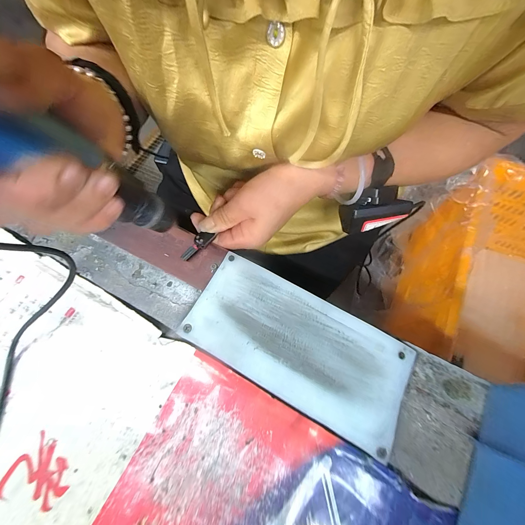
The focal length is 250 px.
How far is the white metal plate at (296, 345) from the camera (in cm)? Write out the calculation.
Edge pixels: (201, 292), (398, 414)
True span ~ 21.0 cm
Span in pixels = sqrt((398 - 201)**2 + (414 - 292)**2) = 232 px
Depth = focal length * true span / span in pixels = 250 * 21.0 / 232 = 22.6 cm
